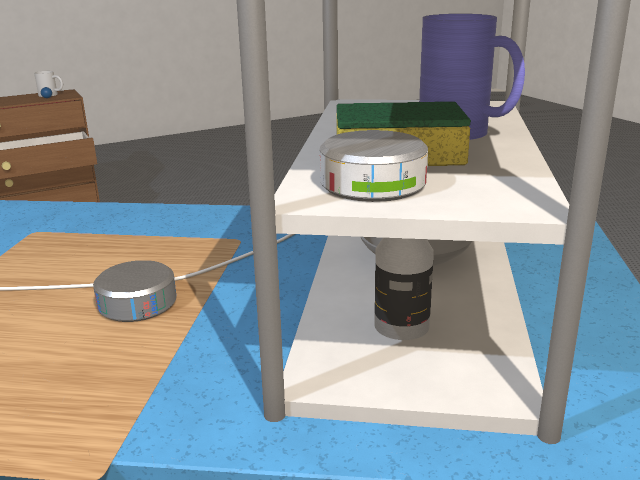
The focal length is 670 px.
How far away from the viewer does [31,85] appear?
352.8cm

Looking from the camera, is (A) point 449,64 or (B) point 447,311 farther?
(B) point 447,311

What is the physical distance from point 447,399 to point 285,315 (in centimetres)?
21.9

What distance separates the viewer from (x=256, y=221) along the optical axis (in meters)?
0.479

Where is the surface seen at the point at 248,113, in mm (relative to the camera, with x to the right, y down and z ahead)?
(-48, -85, 447)

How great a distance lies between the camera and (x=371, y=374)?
0.583m

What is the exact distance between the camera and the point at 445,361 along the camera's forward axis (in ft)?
1.964

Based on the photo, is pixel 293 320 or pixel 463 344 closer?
pixel 463 344

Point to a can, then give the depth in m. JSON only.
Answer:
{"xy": [135, 291], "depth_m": 0.689}

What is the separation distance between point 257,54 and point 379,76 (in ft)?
13.837

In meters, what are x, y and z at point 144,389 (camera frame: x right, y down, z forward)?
(-0.156, 0.133, 0.593)

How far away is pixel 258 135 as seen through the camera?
0.452 metres

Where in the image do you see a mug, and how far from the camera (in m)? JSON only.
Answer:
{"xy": [466, 66], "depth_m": 0.624}

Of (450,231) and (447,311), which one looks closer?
(450,231)

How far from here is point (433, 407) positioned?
0.540m

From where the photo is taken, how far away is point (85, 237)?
909mm

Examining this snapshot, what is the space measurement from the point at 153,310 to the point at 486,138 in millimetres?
384

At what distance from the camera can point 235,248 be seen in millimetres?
866

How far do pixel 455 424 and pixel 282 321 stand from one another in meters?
0.228
